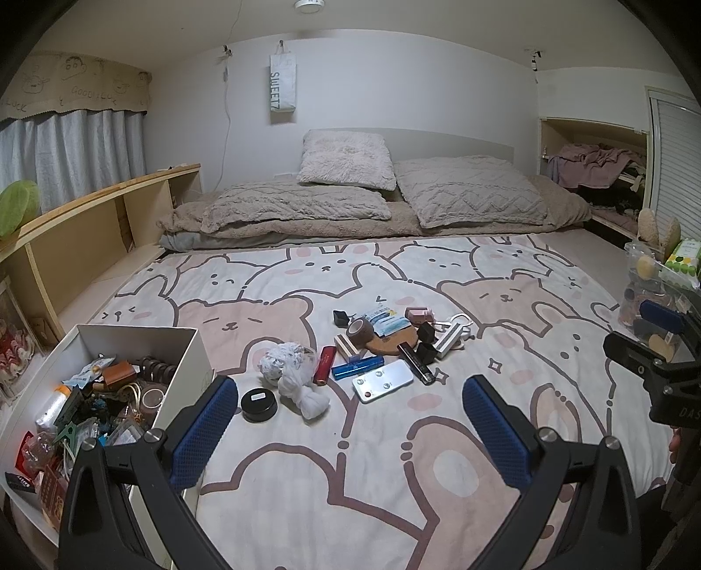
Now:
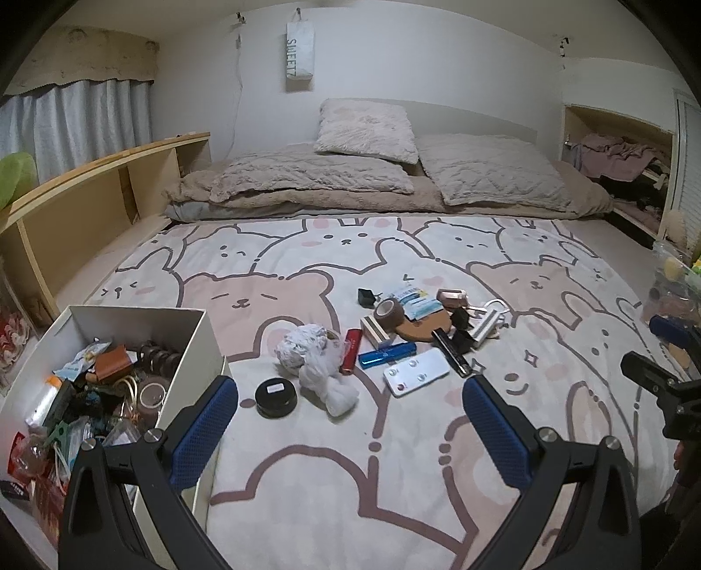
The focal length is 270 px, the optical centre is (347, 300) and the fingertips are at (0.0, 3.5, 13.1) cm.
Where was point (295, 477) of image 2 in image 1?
[274, 470]
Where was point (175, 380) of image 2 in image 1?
[170, 387]
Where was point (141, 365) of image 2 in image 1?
[142, 376]
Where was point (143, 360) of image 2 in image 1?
[144, 372]
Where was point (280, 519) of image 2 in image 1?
[260, 507]
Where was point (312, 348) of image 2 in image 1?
[288, 362]
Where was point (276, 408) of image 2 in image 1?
[259, 414]
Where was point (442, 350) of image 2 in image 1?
[406, 361]
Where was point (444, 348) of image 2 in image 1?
[409, 360]
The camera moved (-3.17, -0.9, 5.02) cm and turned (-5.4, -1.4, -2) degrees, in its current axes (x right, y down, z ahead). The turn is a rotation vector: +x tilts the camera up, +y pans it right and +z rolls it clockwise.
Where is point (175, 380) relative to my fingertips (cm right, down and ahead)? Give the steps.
In image 1: (170, 387)
Lens distortion: too large to triangulate
Depth by eye ≈ 17.5 cm
Right of the camera ≈ -13.7 cm
Down from the camera ≈ 6.3 cm
Offset = (right, down, depth) - fingertips = (-13.7, 6.3, 17.5) - (0.0, 3.5, 13.1) = (-13.7, 2.8, 4.4) cm
Is that point where the fingertips would close? no
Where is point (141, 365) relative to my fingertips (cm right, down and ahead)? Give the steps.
In image 1: (142, 376)
Lens distortion: too large to triangulate
Depth by eye ≈ 21.2 cm
Right of the camera ≈ -21.4 cm
Down from the camera ≈ 6.7 cm
Offset = (right, down, depth) - fingertips = (-21.4, 6.7, 21.2) - (0.0, 3.5, 13.1) = (-21.4, 3.2, 8.1) cm
Is that point where the fingertips would close? no
